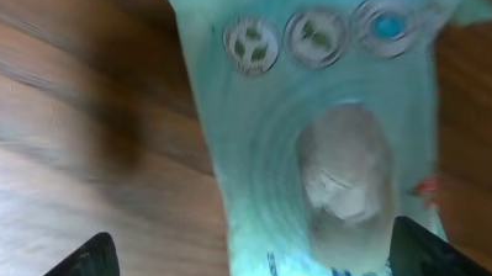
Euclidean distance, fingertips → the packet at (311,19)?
6.8 cm
